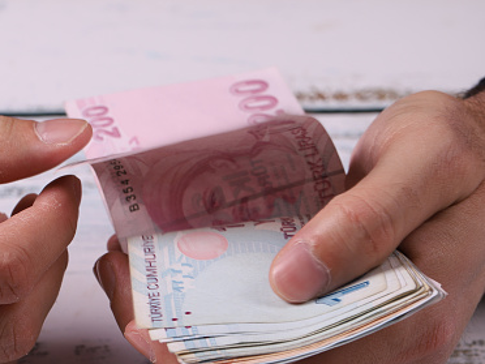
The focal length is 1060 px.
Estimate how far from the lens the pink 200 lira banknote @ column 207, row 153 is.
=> 314 mm
